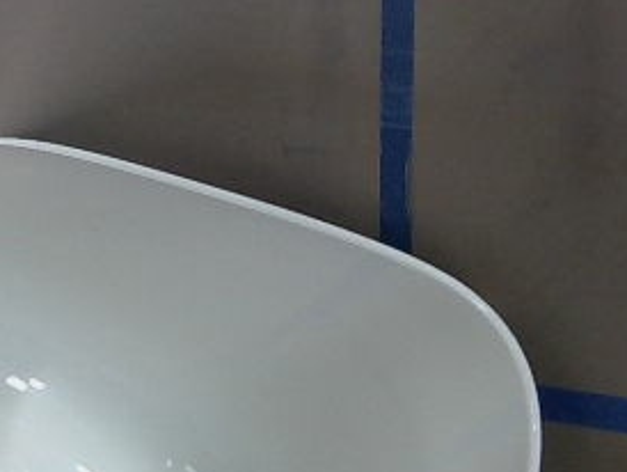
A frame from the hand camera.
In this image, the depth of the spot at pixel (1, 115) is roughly 37.4 cm.
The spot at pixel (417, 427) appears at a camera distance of 22.3 cm.
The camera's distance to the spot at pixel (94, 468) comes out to 16.7 cm.
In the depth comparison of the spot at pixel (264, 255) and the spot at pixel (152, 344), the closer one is the spot at pixel (152, 344).
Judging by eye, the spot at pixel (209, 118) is 33.5 cm from the camera.
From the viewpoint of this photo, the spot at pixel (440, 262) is 30.8 cm away.
